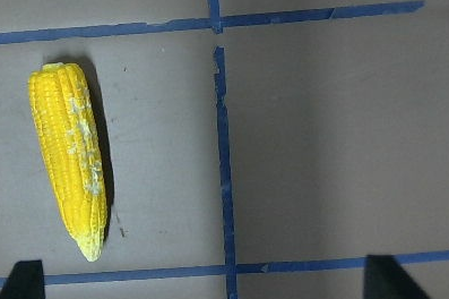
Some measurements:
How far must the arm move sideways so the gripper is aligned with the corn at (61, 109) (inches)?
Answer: 3.7 in to the left.
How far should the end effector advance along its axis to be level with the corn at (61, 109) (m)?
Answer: Around 0.280 m.
